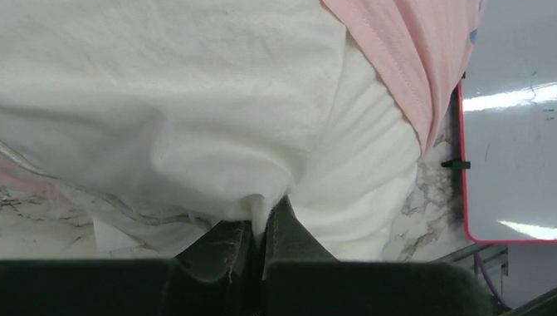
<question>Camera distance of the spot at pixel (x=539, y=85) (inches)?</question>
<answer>22.5</answer>
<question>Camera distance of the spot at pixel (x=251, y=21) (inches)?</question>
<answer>4.6</answer>
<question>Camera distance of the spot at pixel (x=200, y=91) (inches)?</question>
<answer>4.4</answer>
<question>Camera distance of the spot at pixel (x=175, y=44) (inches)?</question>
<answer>4.5</answer>
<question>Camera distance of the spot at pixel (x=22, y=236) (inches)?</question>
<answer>11.3</answer>
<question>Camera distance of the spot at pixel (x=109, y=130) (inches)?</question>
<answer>4.4</answer>
